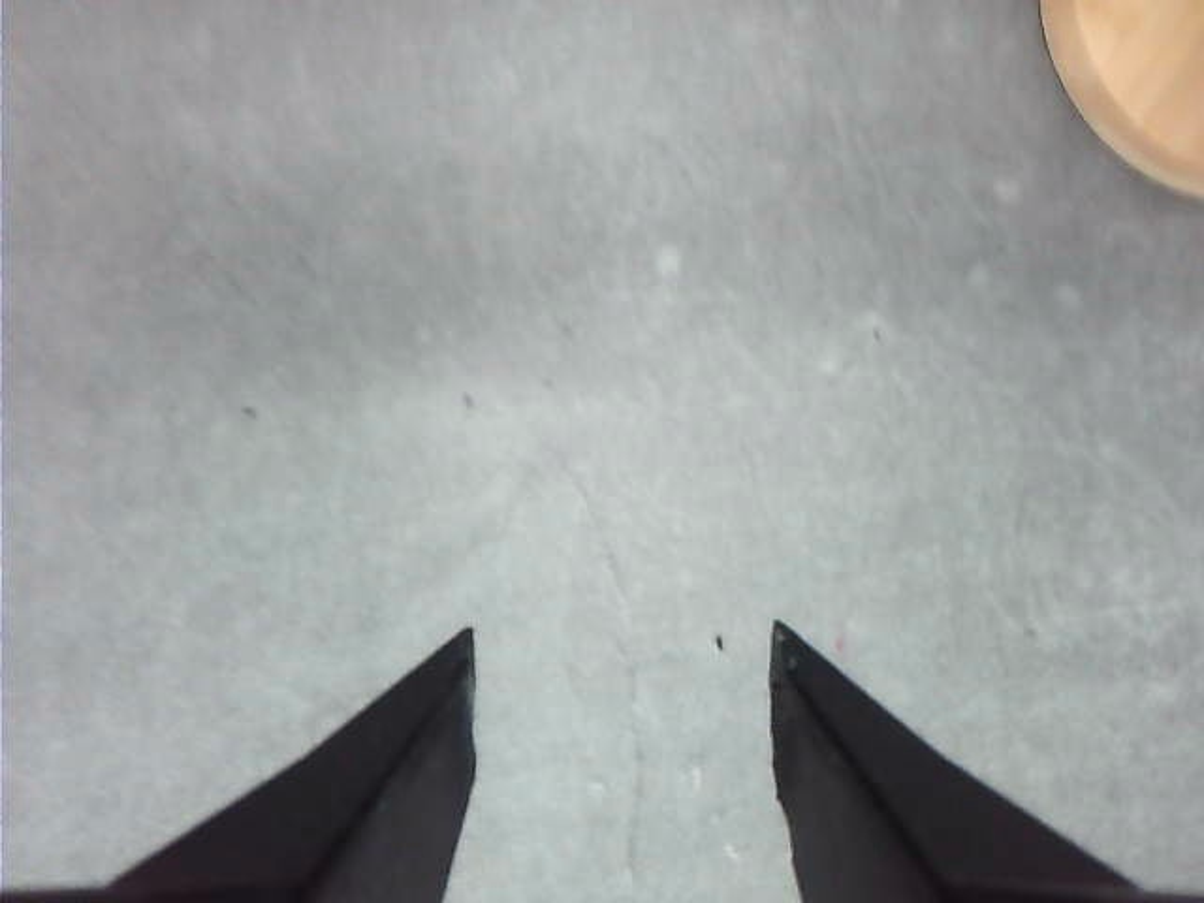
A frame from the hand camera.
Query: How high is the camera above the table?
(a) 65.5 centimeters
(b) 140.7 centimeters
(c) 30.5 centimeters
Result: c
